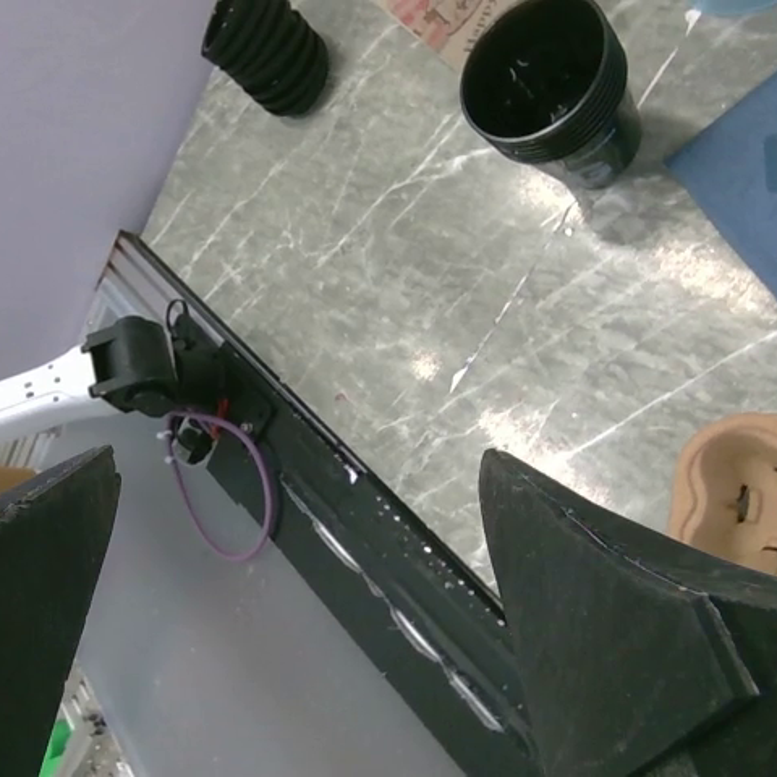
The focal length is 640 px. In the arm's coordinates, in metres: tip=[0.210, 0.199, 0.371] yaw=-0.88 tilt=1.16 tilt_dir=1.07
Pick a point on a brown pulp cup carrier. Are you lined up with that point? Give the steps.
Brown pulp cup carrier: at (750, 470)
Going straight down, the gripper lands at: (673, 471)
Offset right in the image ≈ 0.047 m
Offset up in the image ≈ 0.000 m
Image right, in the arm's axes = (cos(yaw), sin(yaw)) = (cos(-0.88), sin(-0.88)) = (0.637, -0.771)
Image up, in the arm's axes = (-sin(yaw), cos(yaw)) = (0.771, 0.637)
Move = offset right × image right + offset up × image up = 0.047 × (0.637, -0.771) + 0.000 × (0.771, 0.637) = (0.030, -0.036) m
New position = tip + move = (0.210, 0.199) + (0.030, -0.036) = (0.240, 0.163) m
Length of the move = √(0.030² + (-0.036)²) = 0.047 m
Lined up (within 0.02 m)? 0.047 ≥ 0.02, so no
